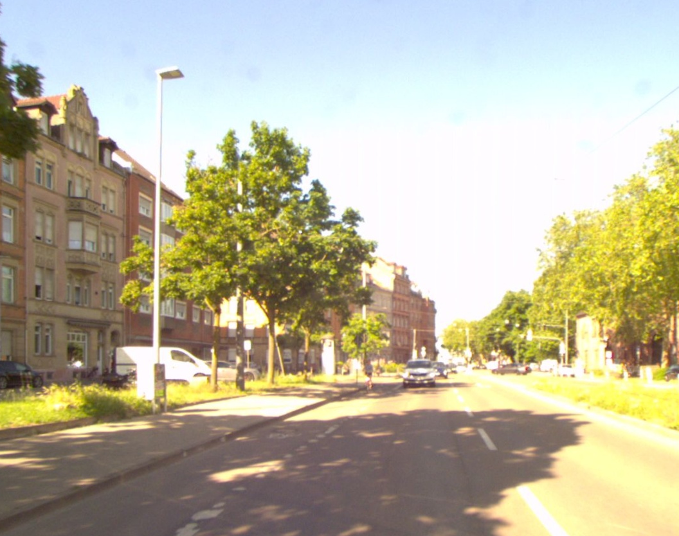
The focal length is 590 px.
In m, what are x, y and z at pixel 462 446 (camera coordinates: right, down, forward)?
(2.46, 3.59, 11.30)

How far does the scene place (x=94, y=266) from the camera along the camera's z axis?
4066 cm

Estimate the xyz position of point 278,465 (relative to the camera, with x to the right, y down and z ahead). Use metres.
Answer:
(-1.00, 3.18, 9.05)

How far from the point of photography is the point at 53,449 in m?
9.50

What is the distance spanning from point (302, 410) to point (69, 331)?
89.1 ft

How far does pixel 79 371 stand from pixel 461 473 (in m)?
36.7

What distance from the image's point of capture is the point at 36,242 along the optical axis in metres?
37.0

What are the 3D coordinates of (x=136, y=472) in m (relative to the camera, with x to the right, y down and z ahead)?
(-2.96, 2.96, 8.15)

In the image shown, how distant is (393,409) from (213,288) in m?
7.96

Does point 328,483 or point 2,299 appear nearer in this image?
point 328,483

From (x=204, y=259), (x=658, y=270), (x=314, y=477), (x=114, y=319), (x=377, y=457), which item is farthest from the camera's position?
(x=114, y=319)

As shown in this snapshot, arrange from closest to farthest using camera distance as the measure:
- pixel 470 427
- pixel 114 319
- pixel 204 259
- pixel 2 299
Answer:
1. pixel 470 427
2. pixel 204 259
3. pixel 2 299
4. pixel 114 319

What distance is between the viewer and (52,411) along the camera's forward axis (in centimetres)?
1254

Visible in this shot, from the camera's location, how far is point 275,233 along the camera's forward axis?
22.5 metres

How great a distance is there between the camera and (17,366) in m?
28.9

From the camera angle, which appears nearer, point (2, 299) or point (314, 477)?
point (314, 477)

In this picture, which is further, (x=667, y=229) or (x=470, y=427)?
(x=667, y=229)

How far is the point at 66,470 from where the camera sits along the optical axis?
317 inches

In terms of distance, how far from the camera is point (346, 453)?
10062 millimetres

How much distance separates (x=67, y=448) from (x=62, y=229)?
33.2 m

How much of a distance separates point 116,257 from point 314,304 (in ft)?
69.0

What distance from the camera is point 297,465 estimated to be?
896 cm

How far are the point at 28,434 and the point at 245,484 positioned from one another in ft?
15.6
